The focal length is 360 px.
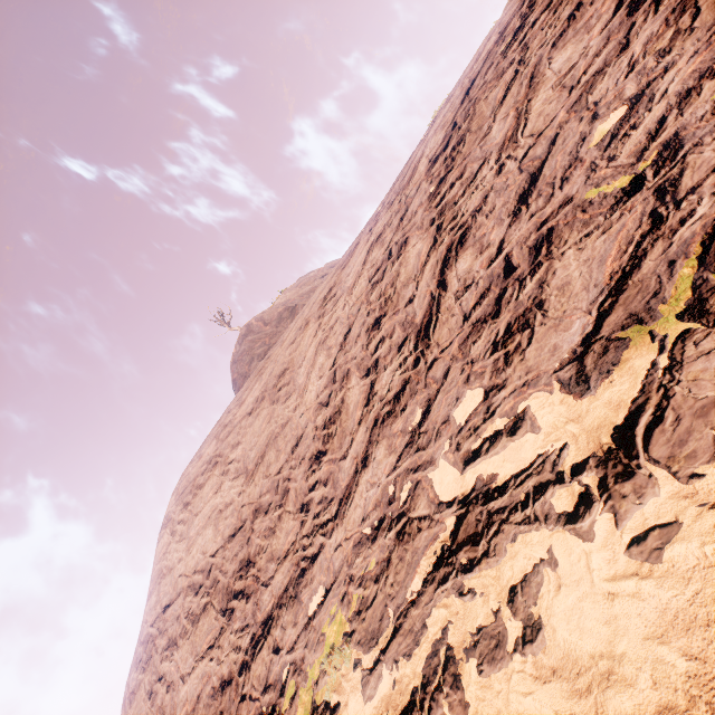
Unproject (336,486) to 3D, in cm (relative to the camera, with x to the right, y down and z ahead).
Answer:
(-36, 226, 627)

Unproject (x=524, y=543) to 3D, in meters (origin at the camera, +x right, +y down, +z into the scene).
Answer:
(0.99, 1.10, 2.12)

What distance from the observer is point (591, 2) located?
477 cm

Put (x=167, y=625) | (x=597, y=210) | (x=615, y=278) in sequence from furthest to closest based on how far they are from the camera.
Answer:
1. (x=167, y=625)
2. (x=597, y=210)
3. (x=615, y=278)

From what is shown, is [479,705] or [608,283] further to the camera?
[608,283]

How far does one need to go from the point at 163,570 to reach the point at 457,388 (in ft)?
39.5

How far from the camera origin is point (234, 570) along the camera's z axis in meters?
8.26

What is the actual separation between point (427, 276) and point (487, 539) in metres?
4.45

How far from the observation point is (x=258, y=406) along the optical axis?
40.2 feet

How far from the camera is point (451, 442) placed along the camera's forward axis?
3.68 m

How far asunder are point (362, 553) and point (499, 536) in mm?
2577

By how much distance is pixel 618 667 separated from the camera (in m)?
1.33

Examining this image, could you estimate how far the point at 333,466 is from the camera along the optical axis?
6758mm

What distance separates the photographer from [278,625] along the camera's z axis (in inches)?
229

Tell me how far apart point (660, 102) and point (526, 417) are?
2871 mm

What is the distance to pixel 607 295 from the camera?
2.65m

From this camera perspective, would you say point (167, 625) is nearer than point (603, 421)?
No

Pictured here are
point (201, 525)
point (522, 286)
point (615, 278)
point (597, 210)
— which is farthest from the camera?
point (201, 525)

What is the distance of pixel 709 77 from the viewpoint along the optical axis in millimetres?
2621

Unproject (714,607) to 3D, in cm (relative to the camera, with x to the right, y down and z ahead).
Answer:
(118, 82, 118)

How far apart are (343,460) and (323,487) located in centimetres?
77

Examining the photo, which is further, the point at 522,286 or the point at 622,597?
the point at 522,286

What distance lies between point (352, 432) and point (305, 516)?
6.31 ft
